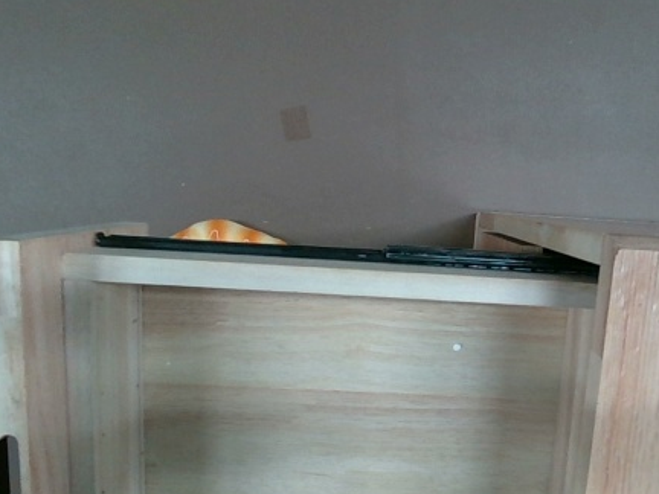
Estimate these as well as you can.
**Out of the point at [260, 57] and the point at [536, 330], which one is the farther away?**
The point at [260, 57] is more distant.

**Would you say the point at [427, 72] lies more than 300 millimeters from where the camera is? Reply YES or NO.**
YES

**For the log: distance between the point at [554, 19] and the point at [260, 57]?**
269 millimeters or so.

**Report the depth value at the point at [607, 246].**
The camera is 238 millimeters from the point at [607, 246].

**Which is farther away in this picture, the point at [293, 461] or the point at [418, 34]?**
Farther: the point at [418, 34]

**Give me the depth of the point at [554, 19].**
537 millimeters.

